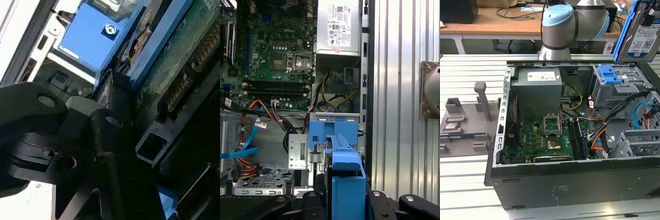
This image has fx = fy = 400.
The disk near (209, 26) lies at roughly 11.2 centimetres from the camera.
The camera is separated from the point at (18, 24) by 30.5 centimetres.
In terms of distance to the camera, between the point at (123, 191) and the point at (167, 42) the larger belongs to the point at (167, 42).
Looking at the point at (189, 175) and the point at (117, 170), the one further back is the point at (189, 175).
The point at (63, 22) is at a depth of 29.8 centimetres.
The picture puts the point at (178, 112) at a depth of 12.0 centimetres.
